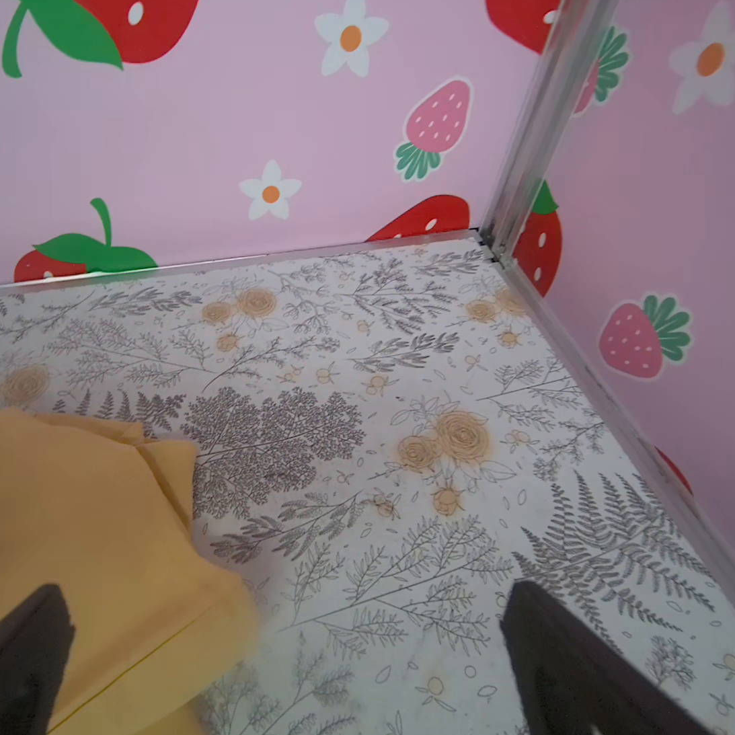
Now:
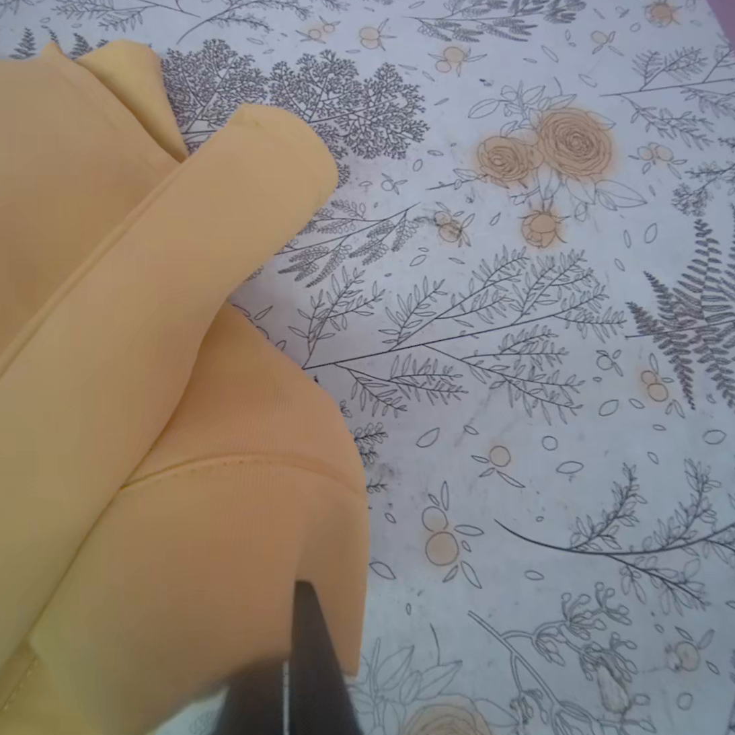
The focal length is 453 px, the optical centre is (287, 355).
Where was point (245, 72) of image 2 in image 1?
[245, 407]
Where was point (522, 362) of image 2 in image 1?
[444, 607]
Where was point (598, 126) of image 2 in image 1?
[476, 421]
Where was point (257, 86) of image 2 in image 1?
[253, 416]
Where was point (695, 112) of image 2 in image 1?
[540, 405]
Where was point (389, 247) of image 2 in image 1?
[345, 524]
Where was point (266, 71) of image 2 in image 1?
[259, 405]
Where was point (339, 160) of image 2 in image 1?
[308, 463]
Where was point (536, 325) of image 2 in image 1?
[451, 576]
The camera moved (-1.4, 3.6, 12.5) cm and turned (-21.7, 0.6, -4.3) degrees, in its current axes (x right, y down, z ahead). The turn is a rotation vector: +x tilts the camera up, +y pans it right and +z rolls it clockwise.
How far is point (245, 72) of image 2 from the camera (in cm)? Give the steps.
In image 1: (245, 407)
Lens distortion: small, but non-square pixels can throw off triangulation
Depth by eye ≈ 24.1 cm
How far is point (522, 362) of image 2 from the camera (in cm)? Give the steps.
In image 1: (444, 607)
Lens distortion: small, but non-square pixels can throw off triangulation
Depth by eye ≈ 20.0 cm
